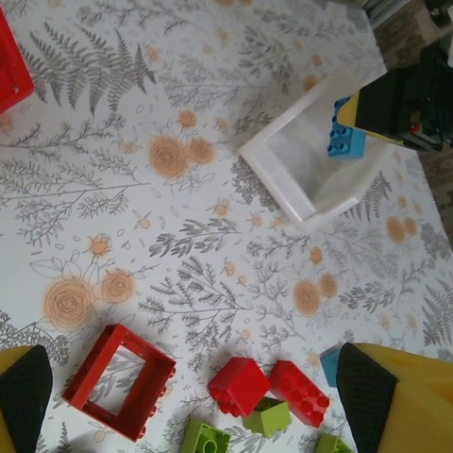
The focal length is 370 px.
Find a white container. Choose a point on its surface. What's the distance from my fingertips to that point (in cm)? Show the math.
Where the fingertips would meet: at (194, 361), depth ~ 9.4 cm
White container: at (297, 165), depth ~ 46.7 cm
Forward = object depth - fingertip depth = 46.7 - 9.4 = 37.3 cm
Right of the fingertips ~ 13.9 cm
Down from the fingertips ~ -11.3 cm
Total distance = sqrt(forward**2 + right**2 + down**2) = sqrt(37.3**2 + 13.9**2 + (-11.3)**2) = 41.4 cm
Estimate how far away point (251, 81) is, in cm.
46.7
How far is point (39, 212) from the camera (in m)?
0.303
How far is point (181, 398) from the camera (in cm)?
31.9
